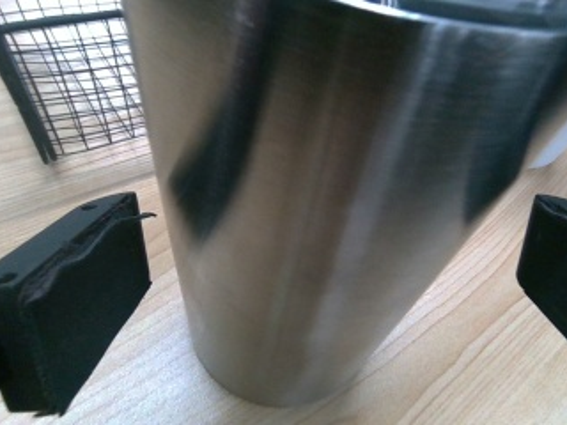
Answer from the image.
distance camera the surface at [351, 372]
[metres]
0.148
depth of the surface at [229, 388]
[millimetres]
157
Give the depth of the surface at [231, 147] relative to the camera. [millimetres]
61
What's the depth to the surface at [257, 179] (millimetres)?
63
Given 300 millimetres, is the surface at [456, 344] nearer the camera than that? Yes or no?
yes
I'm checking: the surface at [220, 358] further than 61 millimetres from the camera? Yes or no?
yes
